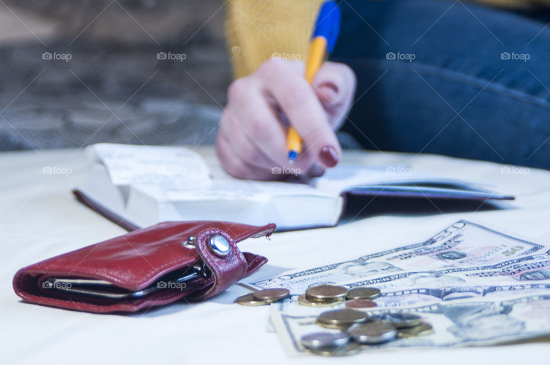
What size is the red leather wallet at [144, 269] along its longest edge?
11 centimetres or so.
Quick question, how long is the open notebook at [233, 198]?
Maybe 25 centimetres.
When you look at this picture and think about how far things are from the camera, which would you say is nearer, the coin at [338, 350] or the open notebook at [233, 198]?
The coin is nearer.
